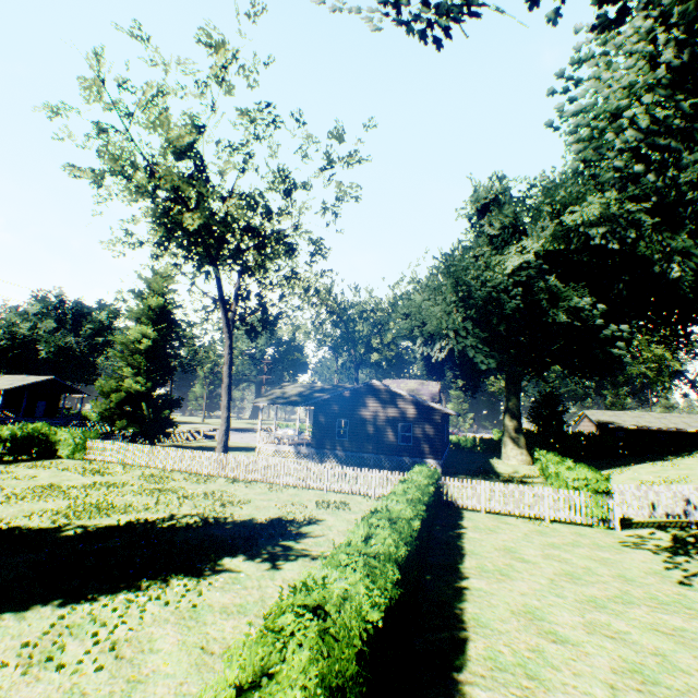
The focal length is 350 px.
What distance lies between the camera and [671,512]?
44.5ft

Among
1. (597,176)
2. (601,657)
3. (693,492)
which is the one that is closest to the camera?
(601,657)

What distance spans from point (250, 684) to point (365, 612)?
5.06 feet

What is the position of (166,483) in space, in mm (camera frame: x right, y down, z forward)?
(-9291, 6850, 17750)

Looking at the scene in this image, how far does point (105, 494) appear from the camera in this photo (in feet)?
49.4

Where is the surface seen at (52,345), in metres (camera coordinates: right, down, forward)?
(-52.34, -0.67, 61.69)

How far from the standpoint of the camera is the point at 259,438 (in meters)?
29.8

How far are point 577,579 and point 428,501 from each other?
13.9 ft

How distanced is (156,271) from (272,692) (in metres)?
34.9

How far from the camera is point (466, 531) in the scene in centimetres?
1287

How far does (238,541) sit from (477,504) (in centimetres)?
1046

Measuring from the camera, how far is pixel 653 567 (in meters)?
10.5

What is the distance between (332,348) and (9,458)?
133 ft

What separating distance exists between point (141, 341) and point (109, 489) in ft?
56.5

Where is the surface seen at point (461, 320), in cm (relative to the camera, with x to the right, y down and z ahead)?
(1047, -268, 3238)

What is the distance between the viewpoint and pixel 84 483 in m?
16.8

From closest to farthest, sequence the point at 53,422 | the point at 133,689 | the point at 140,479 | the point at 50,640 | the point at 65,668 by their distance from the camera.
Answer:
the point at 133,689, the point at 65,668, the point at 50,640, the point at 140,479, the point at 53,422

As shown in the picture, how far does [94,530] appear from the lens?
1089 cm

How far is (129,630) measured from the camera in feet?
20.5

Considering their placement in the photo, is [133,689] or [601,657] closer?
[133,689]

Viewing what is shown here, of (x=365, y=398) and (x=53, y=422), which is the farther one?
(x=53, y=422)

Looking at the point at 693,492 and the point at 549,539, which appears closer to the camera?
the point at 549,539

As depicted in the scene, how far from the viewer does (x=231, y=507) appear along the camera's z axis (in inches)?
559
